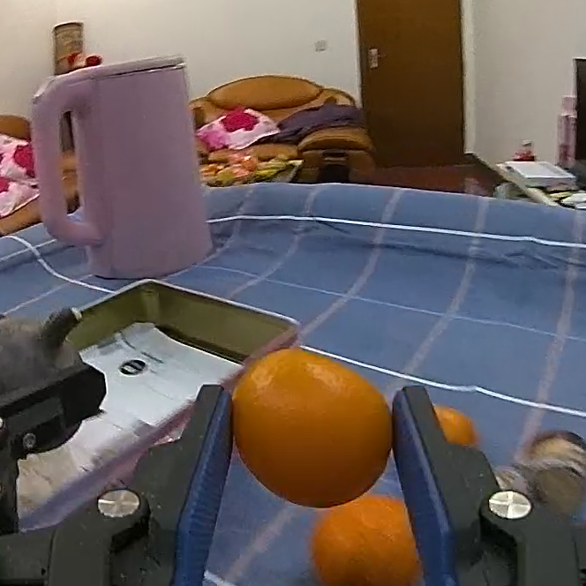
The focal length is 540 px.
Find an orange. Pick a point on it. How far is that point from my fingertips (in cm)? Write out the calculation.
Where the fingertips would meet: pixel (311, 408), depth ≈ 12.9 cm
Orange: pixel (309, 423), depth ≈ 10.7 cm
Ahead = object depth - fingertip depth = 10.7 - 12.9 = -2.2 cm
Right of the fingertips ≈ -0.1 cm
Down from the fingertips ≈ -0.3 cm
Total distance = √(ahead² + right² + down²) = √((-2.2)² + (-0.1)² + (-0.3)²) = 2.2 cm
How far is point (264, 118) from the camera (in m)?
3.663
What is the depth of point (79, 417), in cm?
16.2
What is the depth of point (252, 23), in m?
4.162
